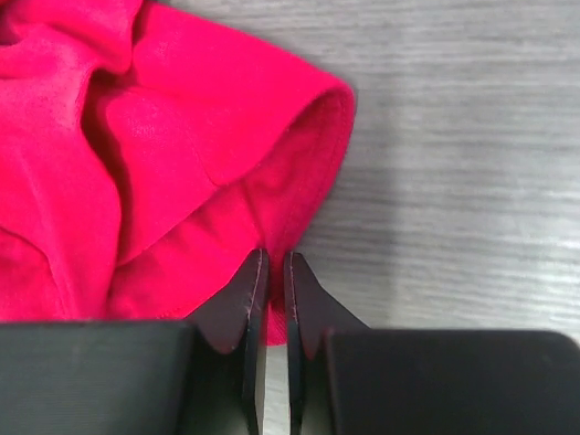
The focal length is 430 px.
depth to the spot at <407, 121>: 13.5 centimeters
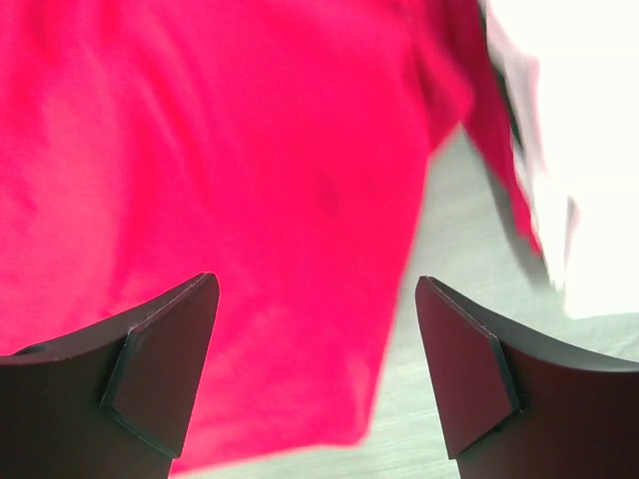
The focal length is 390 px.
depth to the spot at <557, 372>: 6.2 centimeters
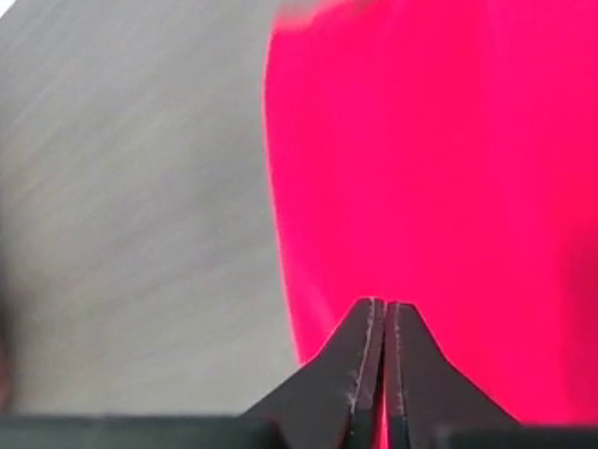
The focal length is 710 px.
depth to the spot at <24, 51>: 67.9 centimeters
